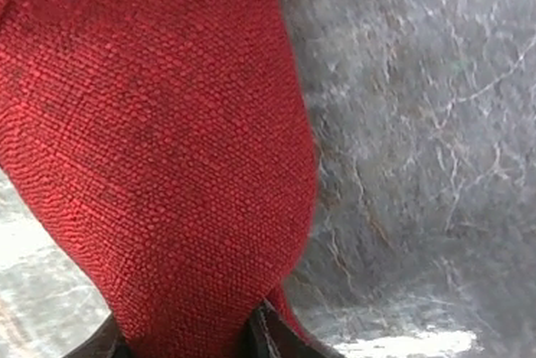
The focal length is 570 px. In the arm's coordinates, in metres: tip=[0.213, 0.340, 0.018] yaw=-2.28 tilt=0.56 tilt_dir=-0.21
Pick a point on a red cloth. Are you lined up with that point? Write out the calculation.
Red cloth: at (121, 70)
Spot straight below the gripper: (206, 291)
Offset right in the picture ~ 0.001 m
Offset up in the picture ~ 0.065 m
Picture right, in the arm's axes = (cos(yaw), sin(yaw)) = (cos(-2.28), sin(-2.28)) = (-0.651, -0.759)
Picture up, in the arm's axes = (-sin(yaw), cos(yaw)) = (0.759, -0.651)
Move = offset right * picture right + offset up * picture up = 0.001 * (-0.651, -0.759) + 0.065 * (0.759, -0.651) = (0.049, -0.043) m
Goal = tip + move = (0.213, 0.340) + (0.049, -0.043) = (0.262, 0.297) m
Distance to move = sqrt(0.049**2 + (-0.043)**2) = 0.065 m
Lined up (within 0.02 m)? 0.065 >= 0.02, so no
